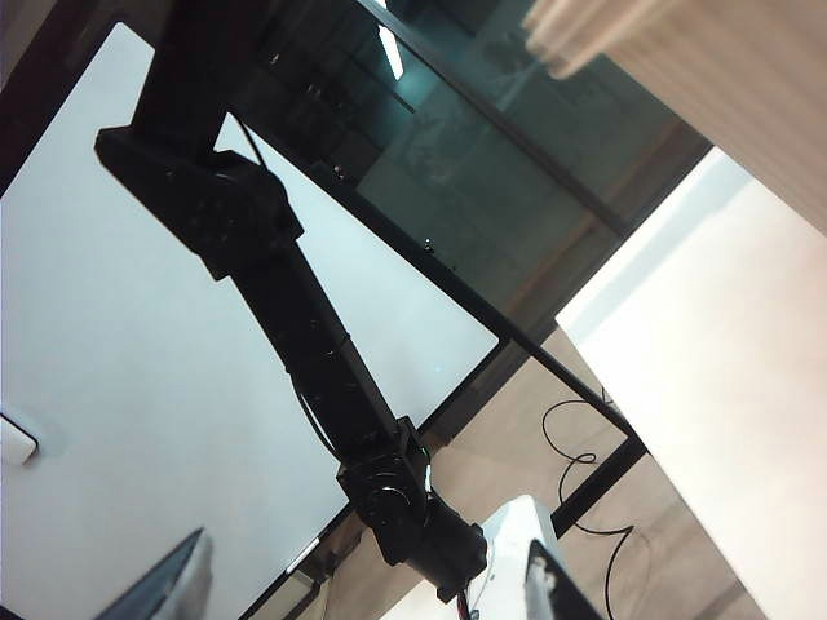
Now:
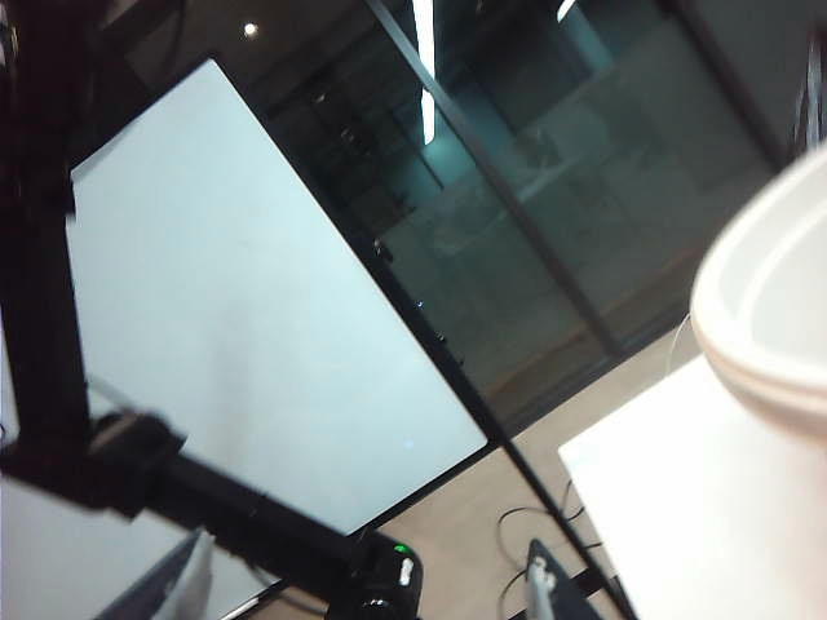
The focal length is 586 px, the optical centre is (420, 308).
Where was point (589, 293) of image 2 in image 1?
[593, 187]
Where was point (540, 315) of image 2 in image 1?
[548, 222]
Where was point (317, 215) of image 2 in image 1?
[275, 158]
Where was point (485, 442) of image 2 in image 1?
[500, 345]
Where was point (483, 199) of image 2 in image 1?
[463, 118]
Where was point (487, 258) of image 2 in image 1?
[482, 178]
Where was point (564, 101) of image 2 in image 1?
out of view
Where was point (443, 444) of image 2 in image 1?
[460, 357]
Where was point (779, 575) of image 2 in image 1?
[774, 364]
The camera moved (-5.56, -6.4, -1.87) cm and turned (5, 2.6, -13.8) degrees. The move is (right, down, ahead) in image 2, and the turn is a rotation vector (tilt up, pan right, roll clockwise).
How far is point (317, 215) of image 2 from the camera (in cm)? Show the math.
Match in image 1: (275, 158)
Lens distortion: small
With the camera's turn undone = (275, 158) rotated by (-5, -2.6, 13.8) degrees = (284, 177)
Parallax in y = 177 - 215 = -38 px
Pixels from centre = 177 - 308 = -131 px
Depth = (focal length * move down - pixels from centre * move ahead) / parallax = (586 * (-6.4) - (-131) * (-1.87)) / (-38) = (-3750.4 - 244.97) / (-38) = -3995.37 / (-38) = 105.1 cm
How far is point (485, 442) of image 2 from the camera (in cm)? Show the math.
Match in image 1: (500, 345)
Lens distortion: small
With the camera's turn undone = (500, 345) rotated by (-5, -2.6, 13.8) degrees = (457, 411)
Parallax in y = 411 - 442 = -31 px
Pixels from centre = 411 - 308 = 103 px
Depth = (focal length * move down - pixels from centre * move ahead) / parallax = (586 * (-6.4) - 103 * (-1.87)) / (-31) = (-3750.4 - (-192.61)) / (-31) = -3557.79 / (-31) = 114.8 cm
